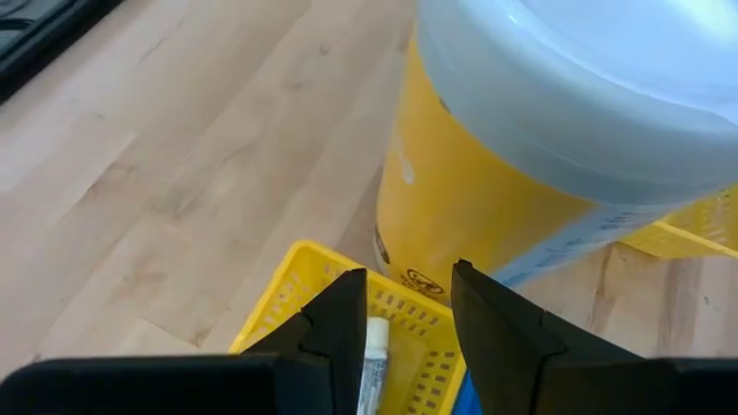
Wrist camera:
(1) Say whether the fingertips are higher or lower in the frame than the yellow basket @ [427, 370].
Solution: In the frame, the fingertips appear higher than the yellow basket @ [427, 370].
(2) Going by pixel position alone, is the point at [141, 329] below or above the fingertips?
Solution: The point at [141, 329] appears below the fingertips in the 2D image.
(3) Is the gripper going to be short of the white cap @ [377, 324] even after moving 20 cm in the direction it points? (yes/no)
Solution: no
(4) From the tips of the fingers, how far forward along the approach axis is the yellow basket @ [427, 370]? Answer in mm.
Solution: The yellow basket @ [427, 370]: 84 mm.
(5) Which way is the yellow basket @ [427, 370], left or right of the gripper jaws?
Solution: Right, I think.
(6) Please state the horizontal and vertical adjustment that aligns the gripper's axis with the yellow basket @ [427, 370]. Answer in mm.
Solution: Shift 23 mm right and 113 mm down.
